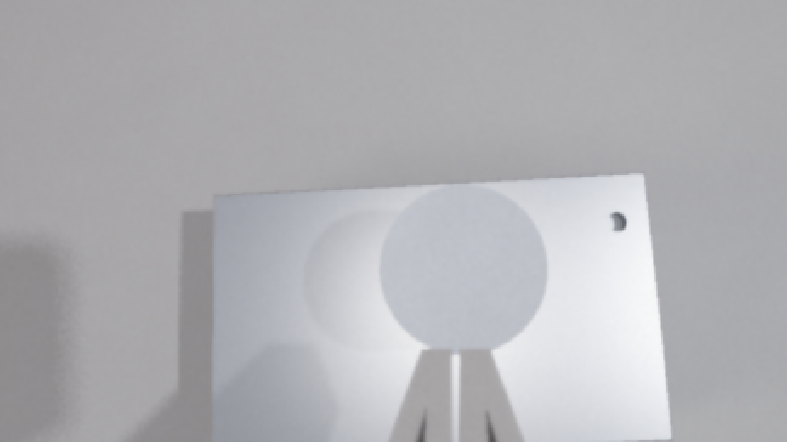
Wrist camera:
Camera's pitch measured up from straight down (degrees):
8
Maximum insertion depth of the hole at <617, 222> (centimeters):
0.5
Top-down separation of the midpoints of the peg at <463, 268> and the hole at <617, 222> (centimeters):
3.6
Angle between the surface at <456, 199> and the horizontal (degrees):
0
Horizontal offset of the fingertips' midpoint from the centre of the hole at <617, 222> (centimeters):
4.6
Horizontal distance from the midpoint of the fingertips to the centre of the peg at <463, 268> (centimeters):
1.8
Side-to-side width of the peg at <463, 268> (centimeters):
2.8
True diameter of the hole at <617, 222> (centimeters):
0.4
